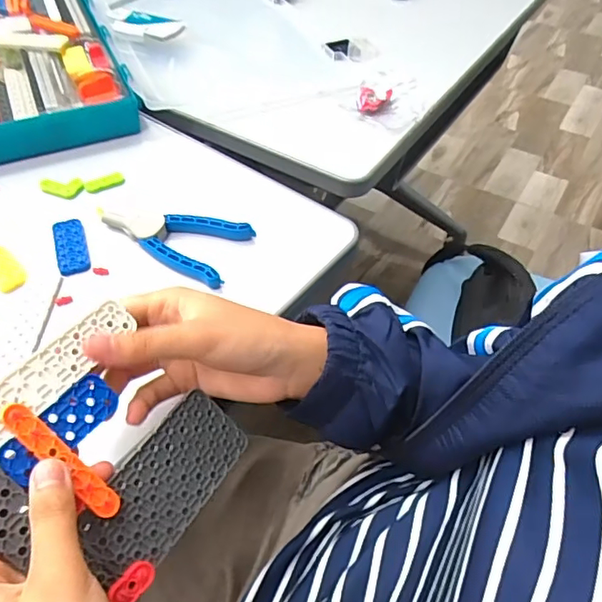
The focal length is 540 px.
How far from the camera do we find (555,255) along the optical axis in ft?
4.278

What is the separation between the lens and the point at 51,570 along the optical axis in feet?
0.709

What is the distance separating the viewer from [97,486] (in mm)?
271

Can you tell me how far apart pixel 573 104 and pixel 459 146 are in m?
0.476

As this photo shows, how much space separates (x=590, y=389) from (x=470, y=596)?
0.308ft

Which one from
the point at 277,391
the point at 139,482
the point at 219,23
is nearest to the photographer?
the point at 139,482

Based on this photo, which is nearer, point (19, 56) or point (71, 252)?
point (71, 252)

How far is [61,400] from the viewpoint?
28.0cm

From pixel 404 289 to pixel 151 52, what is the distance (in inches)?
32.18

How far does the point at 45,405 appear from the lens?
27.5 cm

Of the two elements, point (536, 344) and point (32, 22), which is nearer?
point (536, 344)

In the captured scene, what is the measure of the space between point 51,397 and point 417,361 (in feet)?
0.721

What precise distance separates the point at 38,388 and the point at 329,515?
0.224 m

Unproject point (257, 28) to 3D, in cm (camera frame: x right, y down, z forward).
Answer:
(-6.8, -42.2, 82.8)

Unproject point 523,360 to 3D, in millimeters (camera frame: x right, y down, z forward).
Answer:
(95, 25, 229)

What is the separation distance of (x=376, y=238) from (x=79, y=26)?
2.851 ft

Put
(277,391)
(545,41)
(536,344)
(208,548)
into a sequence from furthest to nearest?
(545,41)
(208,548)
(277,391)
(536,344)

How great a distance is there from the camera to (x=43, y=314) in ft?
1.340

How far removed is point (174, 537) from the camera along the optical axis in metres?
0.291

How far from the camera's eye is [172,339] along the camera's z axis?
0.959ft

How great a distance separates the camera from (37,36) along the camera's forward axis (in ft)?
2.036

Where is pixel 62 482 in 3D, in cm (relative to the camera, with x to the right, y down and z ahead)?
(-11.2, 8.6, 25.3)

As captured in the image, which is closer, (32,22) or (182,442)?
(182,442)
